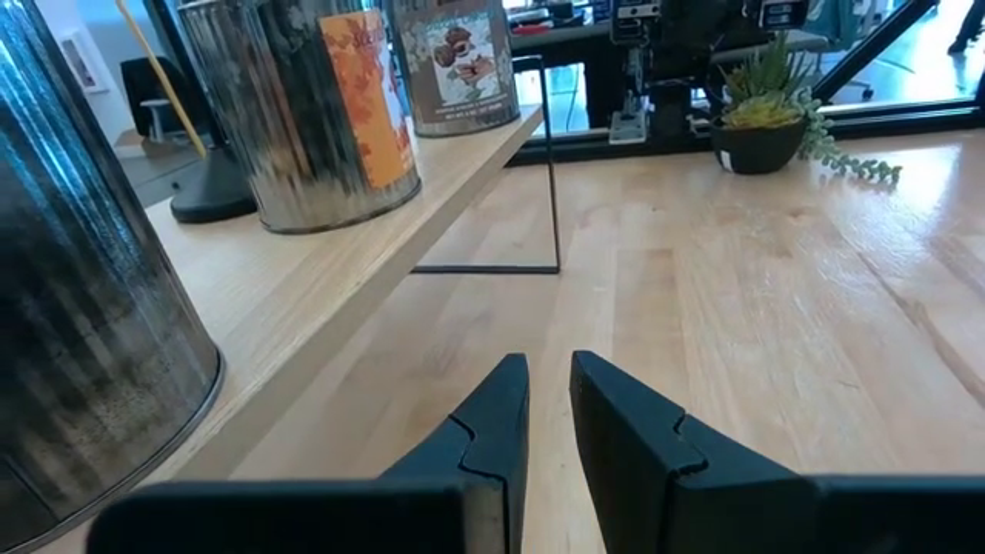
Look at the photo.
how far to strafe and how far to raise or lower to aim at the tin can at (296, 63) Depth aside, aligning with the tin can at (296, 63) needs a move of 8.0 centimeters to the left and 6.8 centimeters up.
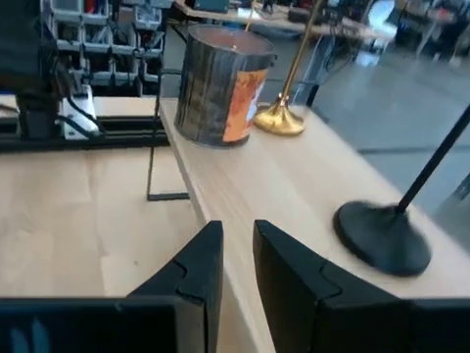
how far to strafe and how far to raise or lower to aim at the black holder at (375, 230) Depth aside, aligning with the black holder at (375, 230) needs a move of 10.8 centimeters to the right and 5.7 centimeters down.
